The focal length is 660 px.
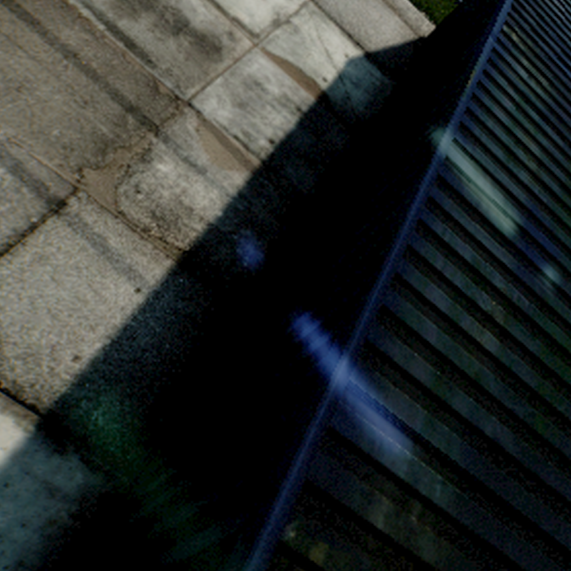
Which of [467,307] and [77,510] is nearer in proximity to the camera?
[467,307]

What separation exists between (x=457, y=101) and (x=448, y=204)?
4.02ft

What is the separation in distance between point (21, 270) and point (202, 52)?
3990mm

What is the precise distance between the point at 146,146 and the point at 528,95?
161 inches

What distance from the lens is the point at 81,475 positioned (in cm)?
549

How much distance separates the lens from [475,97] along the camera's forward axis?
5783mm

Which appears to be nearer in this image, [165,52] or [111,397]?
[111,397]

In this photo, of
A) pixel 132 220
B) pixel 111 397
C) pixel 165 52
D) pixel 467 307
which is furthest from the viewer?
pixel 165 52

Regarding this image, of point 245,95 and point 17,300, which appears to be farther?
point 245,95

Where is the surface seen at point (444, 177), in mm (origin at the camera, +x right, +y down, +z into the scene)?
(1223, -820, 4801)

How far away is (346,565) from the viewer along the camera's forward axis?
2.87 meters

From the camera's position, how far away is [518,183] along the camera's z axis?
5.46m

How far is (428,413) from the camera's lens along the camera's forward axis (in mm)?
3543

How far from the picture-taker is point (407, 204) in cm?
430

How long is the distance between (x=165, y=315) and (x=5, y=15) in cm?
352

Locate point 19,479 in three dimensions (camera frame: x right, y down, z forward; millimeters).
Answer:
(-1821, 1382, 5277)

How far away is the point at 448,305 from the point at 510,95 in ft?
10.5

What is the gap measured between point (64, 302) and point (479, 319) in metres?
3.61

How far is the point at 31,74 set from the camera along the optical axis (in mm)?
7091

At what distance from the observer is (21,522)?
5147mm

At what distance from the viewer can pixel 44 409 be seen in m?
5.59

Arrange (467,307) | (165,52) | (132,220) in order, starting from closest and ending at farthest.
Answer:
1. (467,307)
2. (132,220)
3. (165,52)

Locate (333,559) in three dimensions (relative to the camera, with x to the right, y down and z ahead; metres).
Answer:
(0.23, 1.16, 2.85)
